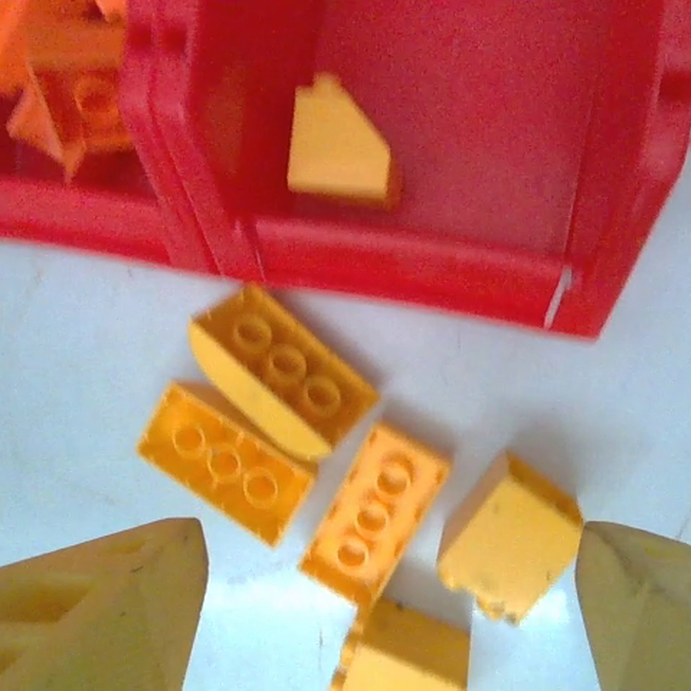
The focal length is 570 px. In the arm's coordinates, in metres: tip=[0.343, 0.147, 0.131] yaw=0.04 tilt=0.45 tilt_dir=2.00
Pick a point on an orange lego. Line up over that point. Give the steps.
Orange lego: at (395, 481)
Going straight down, the gripper lands at: (447, 420)
Offset right in the picture ~ -0.018 m
Offset up in the picture ~ -0.022 m
Picture right, in the arm's axes = (cos(yaw), sin(yaw)) = (cos(0.04), sin(0.04)) = (0.999, 0.040)
Picture up, in the arm's axes = (-sin(yaw), cos(yaw)) = (-0.040, 0.999)
Move = offset right * picture right + offset up * picture up = -0.018 * (0.999, 0.040) + (-0.022) * (-0.040, 0.999) = (-0.017, -0.023) m
Goal = tip + move = (0.343, 0.147) + (-0.017, -0.023) = (0.326, 0.124) m
Length of the move = sqrt((-0.017)**2 + (-0.023)**2) = 0.029 m
Already lined up (within 0.02 m)? 0.029 >= 0.02, so no
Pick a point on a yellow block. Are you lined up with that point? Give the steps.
Yellow block: at (267, 363)
Going straight down, the gripper lands at: (447, 420)
Offset right in the picture ~ -0.058 m
Offset up in the picture ~ 0.021 m
Picture right, in the arm's axes = (cos(yaw), sin(yaw)) = (cos(0.04), sin(0.04)) = (0.999, 0.040)
Picture up, in the arm's axes = (-sin(yaw), cos(yaw)) = (-0.040, 0.999)
Move = offset right * picture right + offset up * picture up = -0.058 * (0.999, 0.040) + 0.021 * (-0.040, 0.999) = (-0.059, 0.019) m
Goal = tip + move = (0.343, 0.147) + (-0.059, 0.019) = (0.284, 0.166) m
Length of the move = sqrt((-0.059)**2 + 0.019**2) = 0.062 m
Lined up (within 0.02 m)? 0.062 >= 0.02, so no
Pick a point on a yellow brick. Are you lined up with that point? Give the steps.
Yellow brick: at (395, 648)
Going straight down, the gripper lands at: (447, 420)
Offset right in the picture ~ -0.014 m
Offset up in the picture ~ -0.075 m
Picture right, in the arm's axes = (cos(yaw), sin(yaw)) = (cos(0.04), sin(0.04)) = (0.999, 0.040)
Picture up, in the arm's axes = (-sin(yaw), cos(yaw)) = (-0.040, 0.999)
Move = offset right * picture right + offset up * picture up = -0.014 * (0.999, 0.040) + (-0.075) * (-0.040, 0.999) = (-0.011, -0.075) m
Goal = tip + move = (0.343, 0.147) + (-0.011, -0.075) = (0.332, 0.072) m
Length of the move = sqrt((-0.011)**2 + (-0.075)**2) = 0.076 m
Lined up (within 0.02 m)? 0.076 >= 0.02, so no
